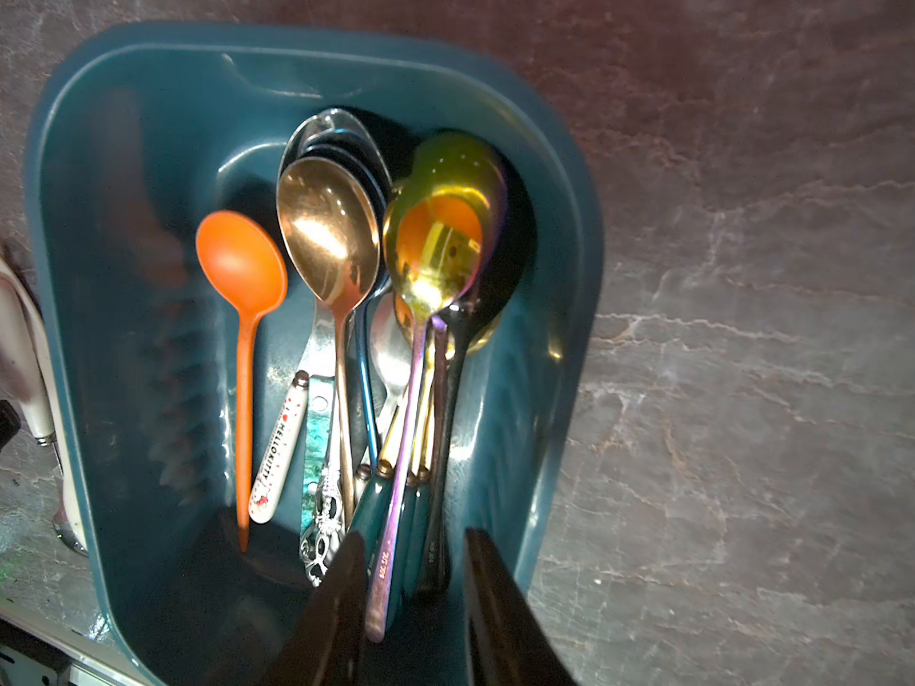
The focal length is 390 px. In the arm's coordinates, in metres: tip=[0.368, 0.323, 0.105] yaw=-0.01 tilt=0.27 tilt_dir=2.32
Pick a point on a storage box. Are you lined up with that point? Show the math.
Storage box: pixel (66, 177)
Spot straight below the gripper: (444, 426)
Gap right in the image ≈ -0.112 m
Gap up in the image ≈ 0.086 m
Image right, in the arm's axes = (cos(yaw), sin(yaw)) = (cos(-0.01), sin(-0.01)) = (1.000, -0.010)
Image up, in the arm's axes = (-sin(yaw), cos(yaw)) = (0.010, 1.000)
Move = gap right × image right + gap up × image up = -0.112 × (1.000, -0.010) + 0.086 × (0.010, 1.000) = (-0.111, 0.087) m
New position = tip + move = (0.368, 0.323) + (-0.111, 0.087) = (0.257, 0.410) m
Length of the move = √((-0.111)² + 0.087²) = 0.141 m
Lined up (within 0.02 m)? 0.141 ≥ 0.02, so no
